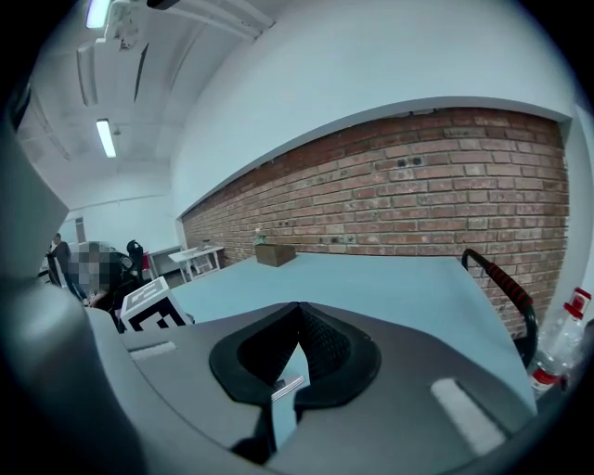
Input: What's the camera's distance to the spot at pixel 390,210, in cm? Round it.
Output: 58
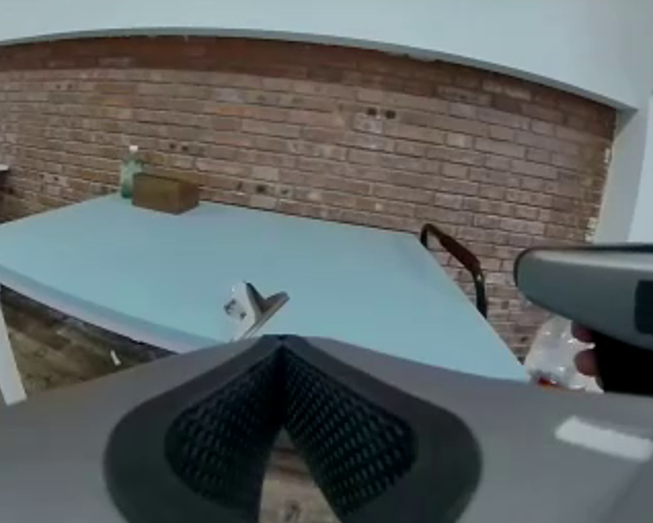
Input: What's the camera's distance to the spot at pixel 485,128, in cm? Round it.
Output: 106
